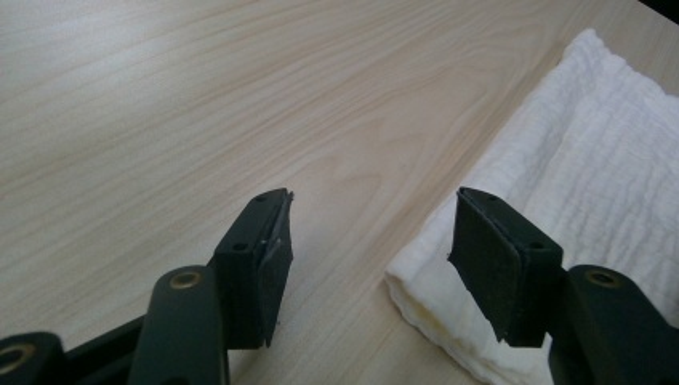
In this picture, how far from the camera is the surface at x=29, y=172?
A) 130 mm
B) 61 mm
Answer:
A
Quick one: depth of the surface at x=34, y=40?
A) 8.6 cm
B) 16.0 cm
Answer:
B
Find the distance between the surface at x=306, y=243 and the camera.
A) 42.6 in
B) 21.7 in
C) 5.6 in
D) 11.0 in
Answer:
C
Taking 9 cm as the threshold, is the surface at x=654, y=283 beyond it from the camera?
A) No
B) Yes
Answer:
B
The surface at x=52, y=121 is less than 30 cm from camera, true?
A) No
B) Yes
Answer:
B
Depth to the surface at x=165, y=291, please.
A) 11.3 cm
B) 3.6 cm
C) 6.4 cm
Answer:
C
